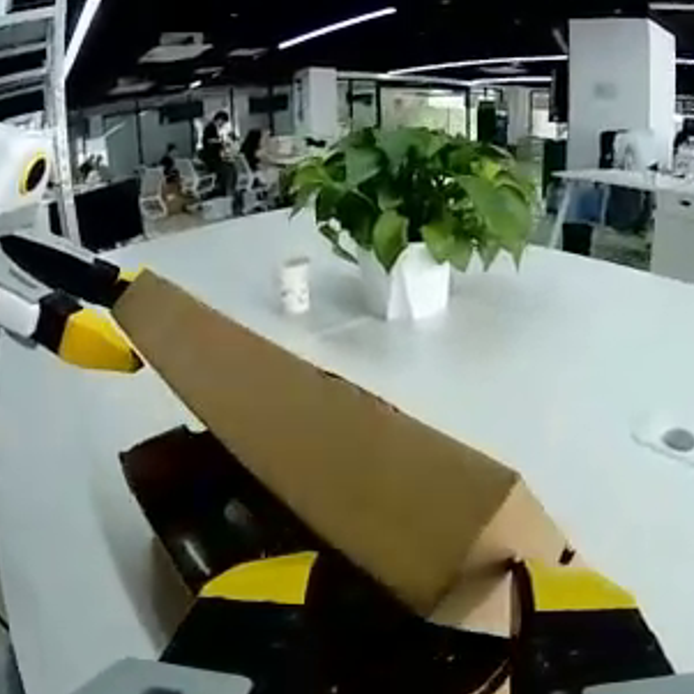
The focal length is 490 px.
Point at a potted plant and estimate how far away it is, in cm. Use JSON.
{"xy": [425, 199], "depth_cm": 65.2}
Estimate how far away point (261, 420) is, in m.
0.147
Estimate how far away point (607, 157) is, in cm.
488.1
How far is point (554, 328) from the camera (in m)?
0.730
